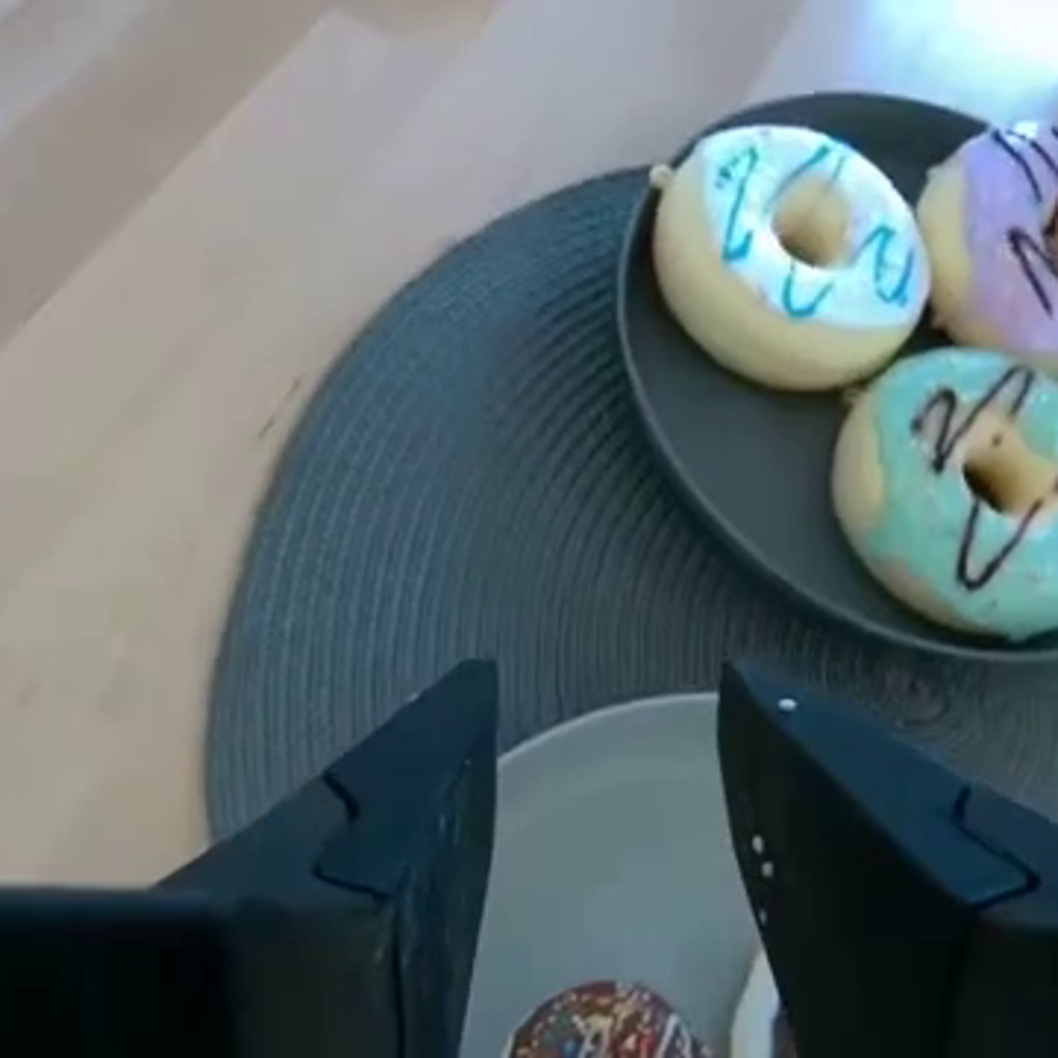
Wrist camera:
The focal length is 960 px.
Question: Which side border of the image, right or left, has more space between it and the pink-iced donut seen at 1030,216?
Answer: left

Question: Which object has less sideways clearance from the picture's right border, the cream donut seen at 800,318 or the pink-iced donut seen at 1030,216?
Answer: the pink-iced donut

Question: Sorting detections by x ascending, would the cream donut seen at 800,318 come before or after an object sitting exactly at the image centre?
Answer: after

